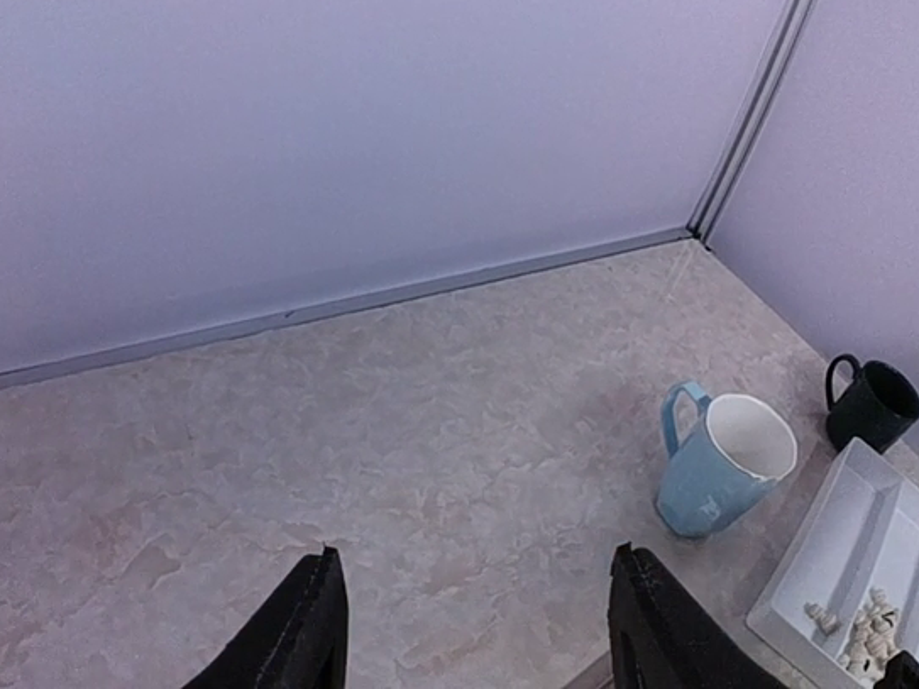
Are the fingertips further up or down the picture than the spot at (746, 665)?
Up

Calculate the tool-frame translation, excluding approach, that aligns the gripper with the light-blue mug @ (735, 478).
Right: 0.189m / down: 0.204m

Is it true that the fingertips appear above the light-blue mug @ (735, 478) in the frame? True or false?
False

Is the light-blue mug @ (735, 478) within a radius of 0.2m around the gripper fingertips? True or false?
False

